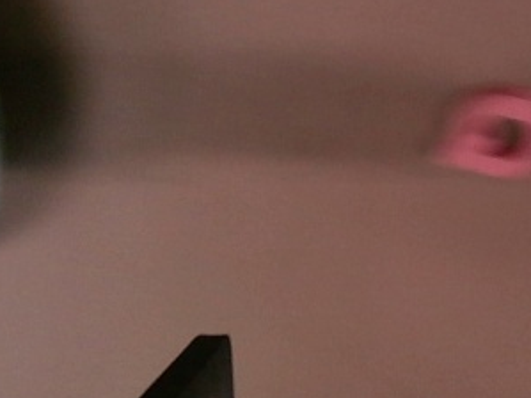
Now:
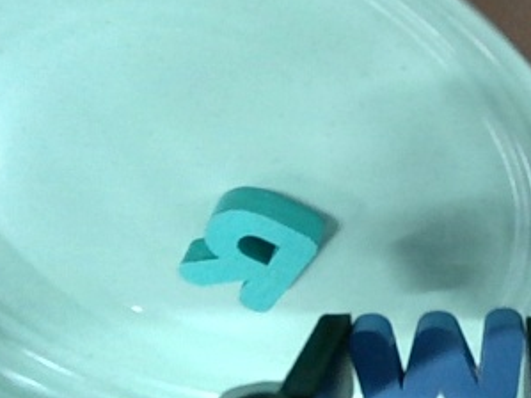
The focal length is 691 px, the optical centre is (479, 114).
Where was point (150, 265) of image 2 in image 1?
out of view
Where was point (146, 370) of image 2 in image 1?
out of view
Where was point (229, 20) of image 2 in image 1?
out of view
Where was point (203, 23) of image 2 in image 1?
out of view
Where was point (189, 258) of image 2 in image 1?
out of view
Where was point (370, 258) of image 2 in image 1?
out of view
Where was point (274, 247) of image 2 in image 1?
out of view
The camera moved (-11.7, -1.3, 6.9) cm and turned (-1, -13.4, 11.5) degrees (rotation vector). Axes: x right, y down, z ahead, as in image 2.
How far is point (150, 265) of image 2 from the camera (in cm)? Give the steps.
Match in image 1: out of view, so can't triangulate
Estimated depth ~ 18.3 cm
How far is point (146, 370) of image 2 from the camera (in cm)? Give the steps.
Match in image 1: out of view, so can't triangulate
Estimated depth ~ 20.7 cm
